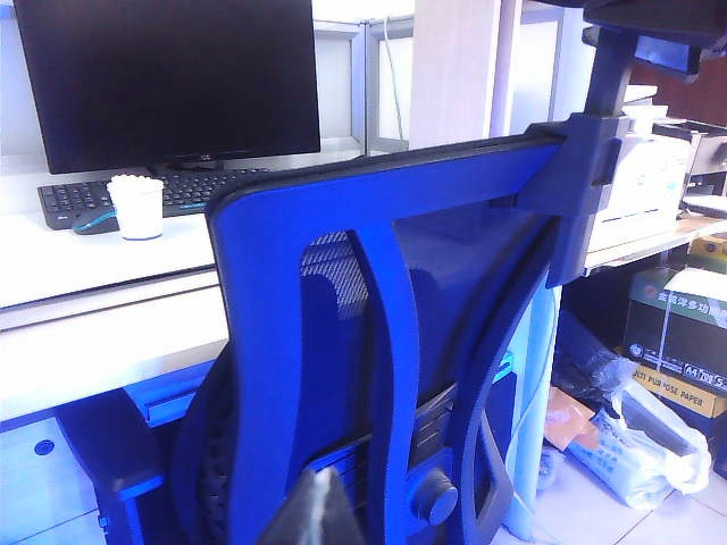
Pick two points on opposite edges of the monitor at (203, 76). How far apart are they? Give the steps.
Physical size: about 54.5 cm
Endpoints: (32, 87), (314, 70)
Apparent size = sqrt((314 - 32)^2 + (87 - 70)^2) = 283 px
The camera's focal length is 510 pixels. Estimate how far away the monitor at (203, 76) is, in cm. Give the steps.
Depth = focal length * physical size / apparent size = 510 * 54.5 / 283 = 98.2 cm
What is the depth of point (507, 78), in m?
0.819
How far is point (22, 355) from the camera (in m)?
0.604
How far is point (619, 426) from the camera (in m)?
1.406
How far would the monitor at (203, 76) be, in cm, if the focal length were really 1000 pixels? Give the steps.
Depth = focal length * physical size / apparent size = 1000 * 54.5 / 283 = 192.6 cm
